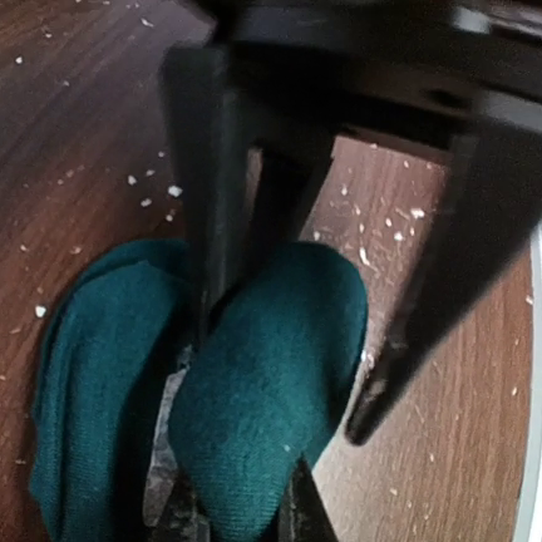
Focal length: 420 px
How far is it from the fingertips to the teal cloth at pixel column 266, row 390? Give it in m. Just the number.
0.031

